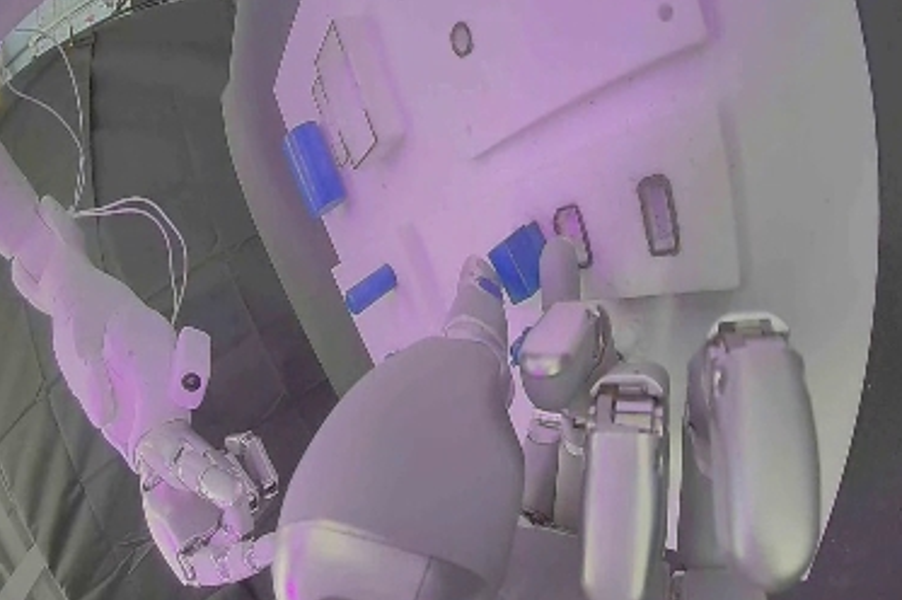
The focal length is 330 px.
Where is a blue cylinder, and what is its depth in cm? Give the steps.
Pixel: (310, 160)
Edge pixels: (297, 125), (330, 209)
Size in pixels = sqrt((330 - 297)**2 + (209 - 125)**2) = 90 px
Physical size ~ 6.3 cm
Depth = focal length * physical size / size in pixels = 330 * 6.3 / 90 = 23.1 cm
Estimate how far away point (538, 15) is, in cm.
9.7
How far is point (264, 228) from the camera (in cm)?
49.7
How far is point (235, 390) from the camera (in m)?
0.79
